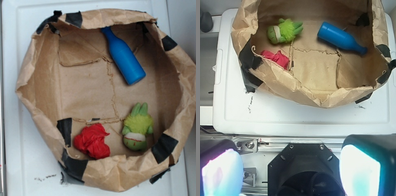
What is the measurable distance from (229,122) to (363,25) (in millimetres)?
357

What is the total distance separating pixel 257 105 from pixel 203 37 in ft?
0.777

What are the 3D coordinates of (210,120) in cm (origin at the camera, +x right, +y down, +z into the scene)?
(-20.6, 5.3, 29.4)

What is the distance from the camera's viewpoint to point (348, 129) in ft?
0.947

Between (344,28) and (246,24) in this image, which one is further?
(344,28)

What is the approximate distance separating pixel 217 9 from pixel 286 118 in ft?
1.050

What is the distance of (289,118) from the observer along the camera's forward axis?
0.932ft

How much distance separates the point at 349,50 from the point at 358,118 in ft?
0.501

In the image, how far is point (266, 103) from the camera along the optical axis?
0.935 feet

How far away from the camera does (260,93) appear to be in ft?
0.940

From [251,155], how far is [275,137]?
2.63 inches

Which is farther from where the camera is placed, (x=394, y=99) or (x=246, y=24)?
(x=394, y=99)

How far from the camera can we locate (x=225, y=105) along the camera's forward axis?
281 millimetres

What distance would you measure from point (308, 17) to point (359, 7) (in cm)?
10.8

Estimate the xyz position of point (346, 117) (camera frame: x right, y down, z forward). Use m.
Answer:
(0.103, 0.042, 0.291)

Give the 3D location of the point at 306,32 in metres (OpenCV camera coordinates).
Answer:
(0.021, -0.150, 0.309)

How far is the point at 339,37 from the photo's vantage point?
0.941 ft

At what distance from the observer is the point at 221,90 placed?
283 millimetres

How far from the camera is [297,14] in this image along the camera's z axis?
305 millimetres

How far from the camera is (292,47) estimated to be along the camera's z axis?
29.9cm

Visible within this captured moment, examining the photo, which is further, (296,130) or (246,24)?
(296,130)
